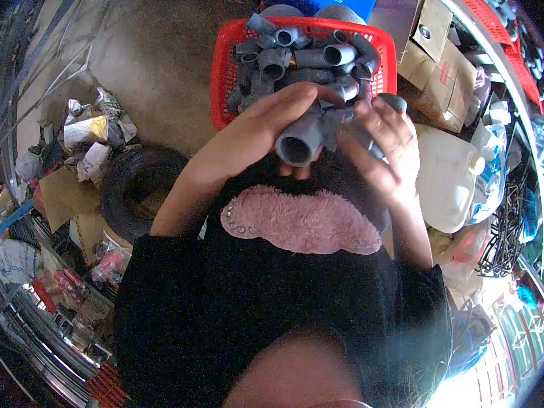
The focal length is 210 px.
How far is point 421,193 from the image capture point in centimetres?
56.5

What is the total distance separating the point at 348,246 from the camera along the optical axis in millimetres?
193

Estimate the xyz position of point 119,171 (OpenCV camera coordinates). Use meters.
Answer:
(-0.770, -0.167, 0.847)

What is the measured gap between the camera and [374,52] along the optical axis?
22.6cm

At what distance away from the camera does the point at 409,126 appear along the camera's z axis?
14.9 cm

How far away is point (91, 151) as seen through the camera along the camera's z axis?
0.70 metres

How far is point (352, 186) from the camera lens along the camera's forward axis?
0.877 feet

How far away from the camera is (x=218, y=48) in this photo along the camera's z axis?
0.852 ft

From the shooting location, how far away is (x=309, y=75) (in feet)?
0.88

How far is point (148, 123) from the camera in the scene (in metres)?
0.95

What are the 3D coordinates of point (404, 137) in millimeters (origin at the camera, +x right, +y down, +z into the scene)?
(113, -56, 144)

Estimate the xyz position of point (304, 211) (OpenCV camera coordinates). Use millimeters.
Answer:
(32, 8, 202)
